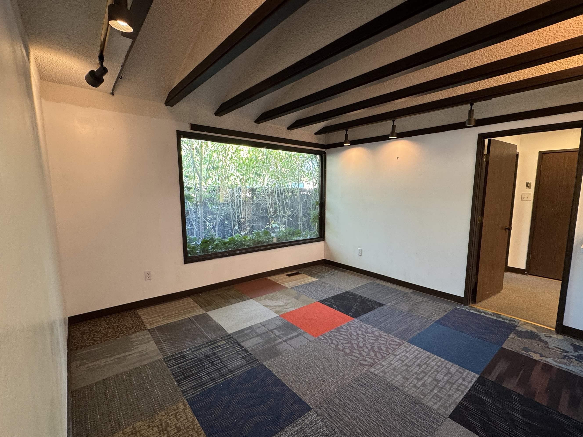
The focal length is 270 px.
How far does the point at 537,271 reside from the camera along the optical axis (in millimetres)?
4369

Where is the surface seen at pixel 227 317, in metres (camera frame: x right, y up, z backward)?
(-0.73, -1.14, -3.05)

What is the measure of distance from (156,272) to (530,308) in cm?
475

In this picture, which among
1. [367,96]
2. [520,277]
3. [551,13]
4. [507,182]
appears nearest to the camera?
[551,13]

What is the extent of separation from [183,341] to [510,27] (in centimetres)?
346

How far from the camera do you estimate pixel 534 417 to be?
65.4 inches

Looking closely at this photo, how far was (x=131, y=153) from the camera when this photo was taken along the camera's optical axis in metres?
3.14

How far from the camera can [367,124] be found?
3661 millimetres

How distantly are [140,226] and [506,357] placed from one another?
401 centimetres

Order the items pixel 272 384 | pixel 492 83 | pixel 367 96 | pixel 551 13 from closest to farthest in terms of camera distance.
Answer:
pixel 551 13, pixel 272 384, pixel 492 83, pixel 367 96

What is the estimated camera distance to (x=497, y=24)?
160 centimetres

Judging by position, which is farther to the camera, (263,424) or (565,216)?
(565,216)

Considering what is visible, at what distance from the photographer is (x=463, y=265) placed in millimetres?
3307

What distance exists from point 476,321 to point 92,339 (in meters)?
4.03

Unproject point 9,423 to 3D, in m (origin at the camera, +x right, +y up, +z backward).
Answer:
(-0.59, -0.43, -0.57)

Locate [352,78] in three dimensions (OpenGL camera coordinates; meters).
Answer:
(0.56, 1.27, -2.43)

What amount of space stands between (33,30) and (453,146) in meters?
4.08

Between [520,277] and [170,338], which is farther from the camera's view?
[520,277]

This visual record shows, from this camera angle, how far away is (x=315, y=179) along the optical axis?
16.4ft

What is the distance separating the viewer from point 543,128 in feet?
8.91

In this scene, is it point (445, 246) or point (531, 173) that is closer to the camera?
point (445, 246)

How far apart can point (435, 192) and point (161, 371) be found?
3669mm

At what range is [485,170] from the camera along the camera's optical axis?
3176mm
